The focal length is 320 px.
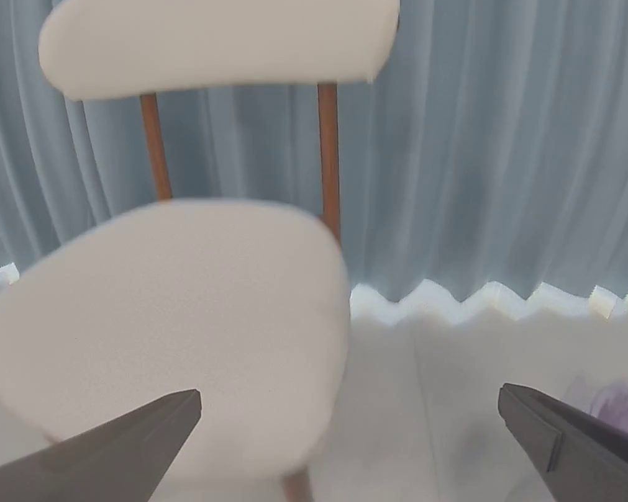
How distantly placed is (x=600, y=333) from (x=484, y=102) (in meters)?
0.78

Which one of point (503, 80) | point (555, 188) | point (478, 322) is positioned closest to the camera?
point (503, 80)

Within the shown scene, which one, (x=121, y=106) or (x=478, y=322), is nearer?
(x=121, y=106)

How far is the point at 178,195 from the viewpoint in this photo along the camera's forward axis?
2.311 ft

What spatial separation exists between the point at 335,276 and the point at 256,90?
0.47 metres

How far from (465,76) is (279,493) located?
91.6 centimetres

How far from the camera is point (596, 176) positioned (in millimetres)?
646

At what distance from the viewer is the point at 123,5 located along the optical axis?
32.9 cm

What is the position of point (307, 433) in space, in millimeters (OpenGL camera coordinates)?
(-6, -123, -202)

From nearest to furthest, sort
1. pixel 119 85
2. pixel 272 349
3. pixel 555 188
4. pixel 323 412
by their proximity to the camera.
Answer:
pixel 323 412 < pixel 272 349 < pixel 119 85 < pixel 555 188

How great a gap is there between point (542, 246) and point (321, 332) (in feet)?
2.50

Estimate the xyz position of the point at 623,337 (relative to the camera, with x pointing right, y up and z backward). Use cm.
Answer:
(93.9, -28.3, -71.1)

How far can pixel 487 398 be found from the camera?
0.64 metres

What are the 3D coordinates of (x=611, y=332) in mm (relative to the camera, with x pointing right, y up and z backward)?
(908, -266, -736)

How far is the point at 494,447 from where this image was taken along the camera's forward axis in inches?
20.98

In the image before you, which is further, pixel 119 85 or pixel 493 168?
pixel 493 168

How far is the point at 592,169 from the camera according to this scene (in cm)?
64.5

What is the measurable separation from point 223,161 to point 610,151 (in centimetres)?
94.8

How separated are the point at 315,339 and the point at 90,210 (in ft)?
2.65

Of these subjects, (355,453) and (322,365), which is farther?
(355,453)

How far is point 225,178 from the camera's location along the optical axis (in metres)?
0.69

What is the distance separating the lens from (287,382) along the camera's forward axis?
230 millimetres

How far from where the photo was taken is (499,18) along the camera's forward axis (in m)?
0.49
